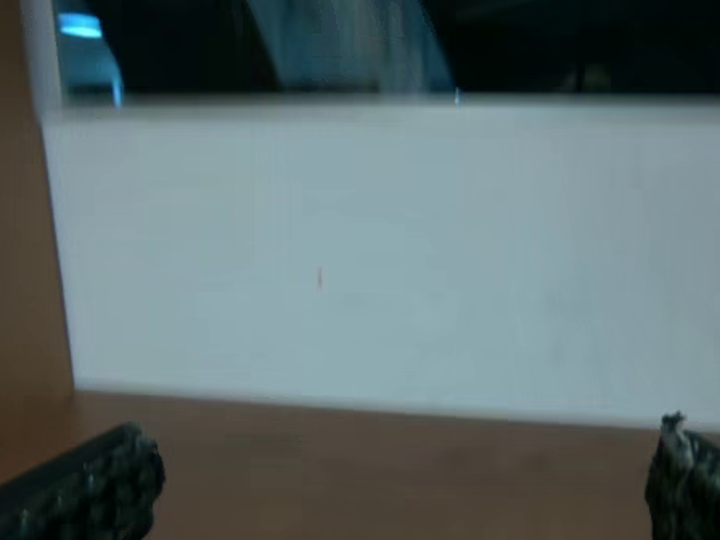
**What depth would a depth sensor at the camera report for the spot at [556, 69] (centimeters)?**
56.4

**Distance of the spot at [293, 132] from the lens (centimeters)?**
62.8

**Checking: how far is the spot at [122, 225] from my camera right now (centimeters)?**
69.7

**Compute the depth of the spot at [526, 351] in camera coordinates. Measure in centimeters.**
62.1

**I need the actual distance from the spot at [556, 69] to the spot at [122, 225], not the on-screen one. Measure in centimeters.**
56.3

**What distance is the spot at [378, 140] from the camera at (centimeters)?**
60.9

